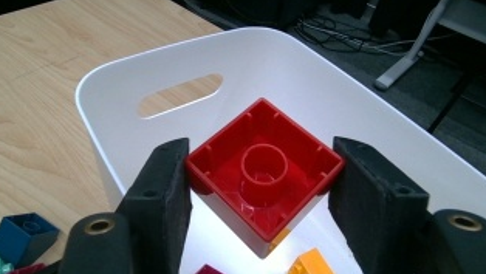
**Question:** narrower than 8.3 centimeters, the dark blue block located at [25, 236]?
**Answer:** Yes.

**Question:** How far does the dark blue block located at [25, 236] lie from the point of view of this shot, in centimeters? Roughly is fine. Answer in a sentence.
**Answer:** The dark blue block located at [25, 236] has a depth from the camera of 26 centimeters.

